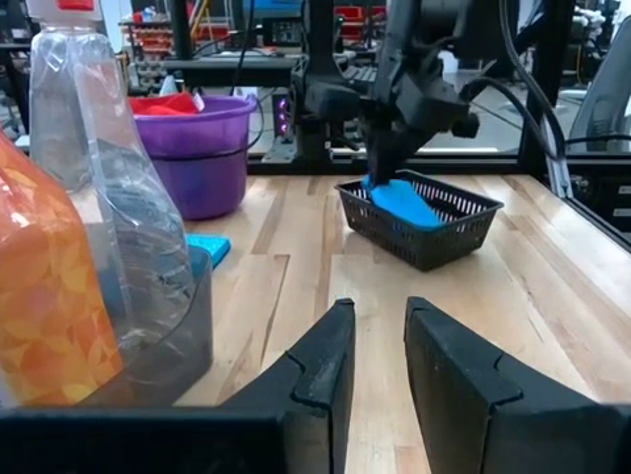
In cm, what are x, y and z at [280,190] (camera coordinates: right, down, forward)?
(-5.1, -7.0, 64.9)

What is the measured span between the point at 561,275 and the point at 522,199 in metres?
0.220

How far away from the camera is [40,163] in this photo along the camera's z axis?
9.75 inches

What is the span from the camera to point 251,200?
2.003 feet

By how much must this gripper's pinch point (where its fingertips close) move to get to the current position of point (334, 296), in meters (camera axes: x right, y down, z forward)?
(0.000, 0.033, 0.271)

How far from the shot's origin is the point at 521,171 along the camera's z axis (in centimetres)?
69.4

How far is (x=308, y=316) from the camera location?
35.4 cm

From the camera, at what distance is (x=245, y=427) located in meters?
0.035

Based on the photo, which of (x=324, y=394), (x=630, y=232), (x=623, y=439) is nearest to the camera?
(x=623, y=439)

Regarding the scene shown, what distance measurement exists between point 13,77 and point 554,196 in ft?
14.281

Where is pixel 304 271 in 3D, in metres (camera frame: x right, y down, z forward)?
(-0.010, 0.035, 0.424)

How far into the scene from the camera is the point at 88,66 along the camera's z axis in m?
0.235

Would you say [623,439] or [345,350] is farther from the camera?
[345,350]

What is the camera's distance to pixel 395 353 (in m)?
0.308

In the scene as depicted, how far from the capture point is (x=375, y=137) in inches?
17.58

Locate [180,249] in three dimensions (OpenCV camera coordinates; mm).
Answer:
(-81, 8, 264)

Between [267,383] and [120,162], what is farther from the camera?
[120,162]

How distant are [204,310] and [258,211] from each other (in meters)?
0.301

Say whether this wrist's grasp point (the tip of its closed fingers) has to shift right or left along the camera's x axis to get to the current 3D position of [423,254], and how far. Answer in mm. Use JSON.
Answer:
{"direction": "right", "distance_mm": 87}

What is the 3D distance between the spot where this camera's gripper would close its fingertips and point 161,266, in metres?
0.183

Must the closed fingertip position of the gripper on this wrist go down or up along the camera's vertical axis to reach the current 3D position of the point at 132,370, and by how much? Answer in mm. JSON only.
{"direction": "down", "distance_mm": 54}

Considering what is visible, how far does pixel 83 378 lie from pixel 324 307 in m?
0.194

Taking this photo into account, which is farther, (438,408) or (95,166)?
(95,166)

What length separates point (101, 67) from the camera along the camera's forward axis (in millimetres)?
240

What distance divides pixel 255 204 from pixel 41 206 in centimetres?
39.0

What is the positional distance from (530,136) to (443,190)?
280 mm

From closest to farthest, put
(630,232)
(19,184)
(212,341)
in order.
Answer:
1. (19,184)
2. (212,341)
3. (630,232)
